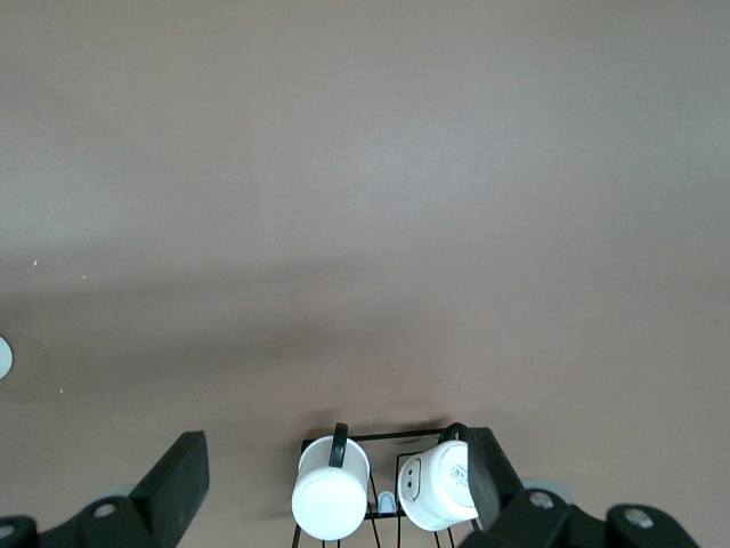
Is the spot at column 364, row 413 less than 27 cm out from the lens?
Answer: no
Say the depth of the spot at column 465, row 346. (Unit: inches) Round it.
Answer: 25 in
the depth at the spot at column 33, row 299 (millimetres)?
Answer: 609 mm
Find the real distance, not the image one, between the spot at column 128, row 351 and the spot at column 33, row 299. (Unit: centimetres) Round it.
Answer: 15 cm
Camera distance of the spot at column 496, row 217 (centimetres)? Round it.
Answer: 61 cm
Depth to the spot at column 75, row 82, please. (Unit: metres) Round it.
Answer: 0.57 m
